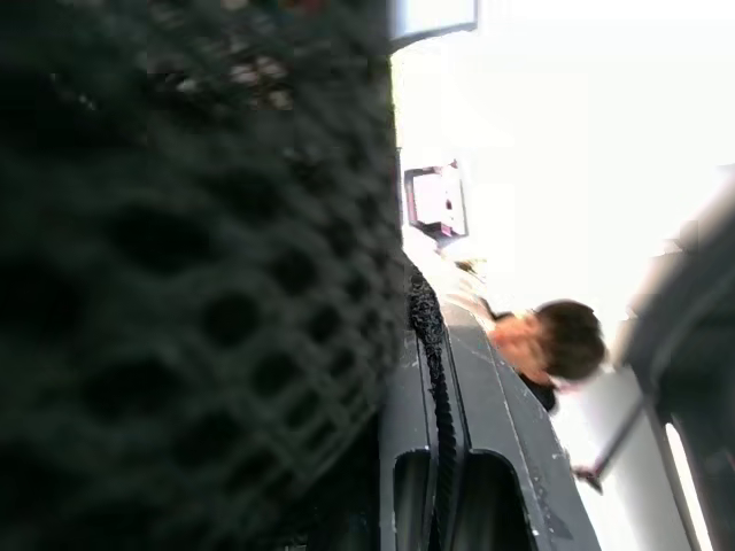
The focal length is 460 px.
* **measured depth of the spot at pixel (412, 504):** 62 millimeters
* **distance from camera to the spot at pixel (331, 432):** 67 millimeters
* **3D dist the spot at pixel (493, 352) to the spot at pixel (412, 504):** 28 millimeters
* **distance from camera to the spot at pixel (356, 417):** 68 millimeters
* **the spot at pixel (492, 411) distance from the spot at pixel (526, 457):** 8 millimeters
